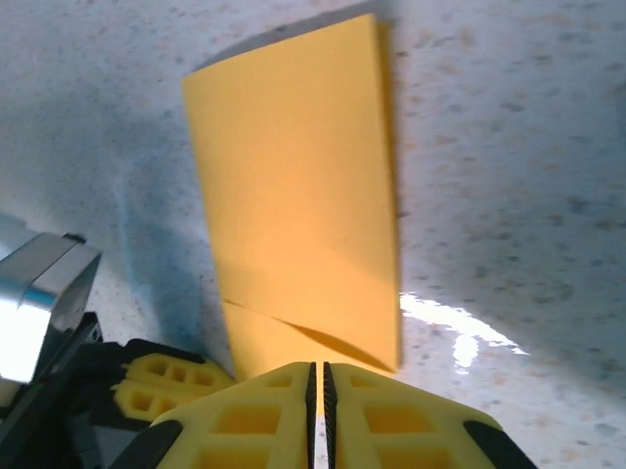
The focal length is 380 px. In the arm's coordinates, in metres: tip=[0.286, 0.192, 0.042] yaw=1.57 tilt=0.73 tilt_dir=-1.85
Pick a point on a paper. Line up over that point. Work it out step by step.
Paper: pixel (288, 114)
Spot straight below the gripper: (396, 324)
Offset right in the picture ≈ -0.042 m
Offset up in the picture ≈ 0.064 m
Picture right, in the arm's axes = (cos(yaw), sin(yaw)) = (cos(1.57), sin(1.57)) = (0.001, 1.000)
Picture up, in the arm's axes = (-sin(yaw), cos(yaw)) = (-1.000, 0.001)
Move = offset right × picture right + offset up × picture up = -0.042 × (0.001, 1.000) + 0.064 × (-1.000, 0.001) = (-0.064, -0.042) m
New position = tip + move = (0.286, 0.192) + (-0.064, -0.042) = (0.222, 0.150) m
Length of the move = √((-0.064)² + (-0.042)²) = 0.077 m
Lined up already (within 0.02 m)? 0.077 ≥ 0.02, so no
